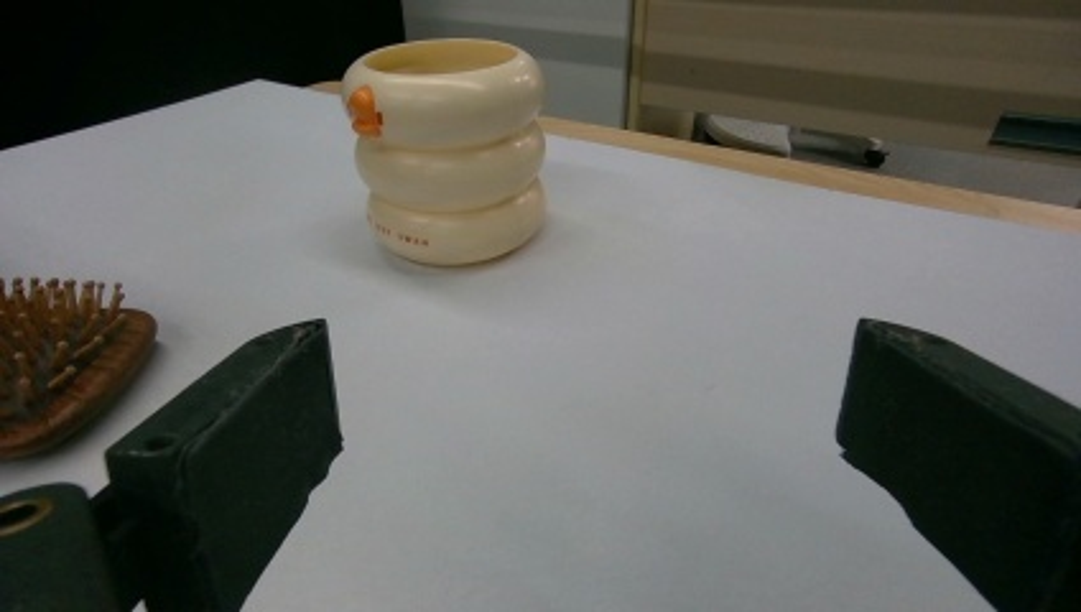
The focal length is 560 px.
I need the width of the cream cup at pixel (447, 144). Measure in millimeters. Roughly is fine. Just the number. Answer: 97
